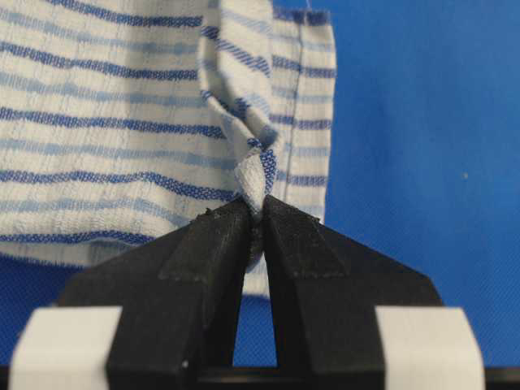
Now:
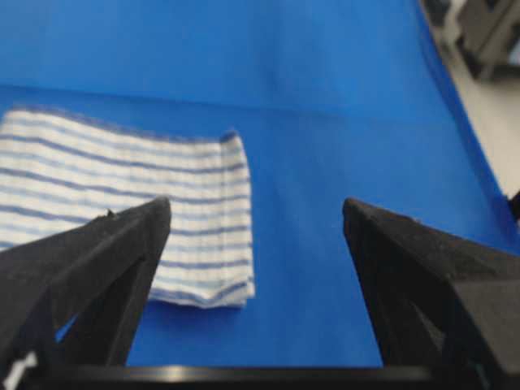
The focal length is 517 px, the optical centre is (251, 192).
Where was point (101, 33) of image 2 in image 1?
out of view
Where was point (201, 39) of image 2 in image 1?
out of view
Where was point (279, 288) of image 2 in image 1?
hidden
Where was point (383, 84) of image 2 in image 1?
out of view
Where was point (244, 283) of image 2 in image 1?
hidden
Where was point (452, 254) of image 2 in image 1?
on the gripper
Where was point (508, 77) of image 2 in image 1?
out of view
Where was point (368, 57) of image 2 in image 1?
out of view
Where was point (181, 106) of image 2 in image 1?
out of view
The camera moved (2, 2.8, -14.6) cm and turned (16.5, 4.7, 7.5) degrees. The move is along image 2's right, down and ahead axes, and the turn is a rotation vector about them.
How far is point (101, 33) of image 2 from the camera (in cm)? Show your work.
In image 1: out of view, so can't triangulate
Depth ≈ 47.2 cm
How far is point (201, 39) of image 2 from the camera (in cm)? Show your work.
In image 1: out of view, so can't triangulate
Depth ≈ 49.5 cm
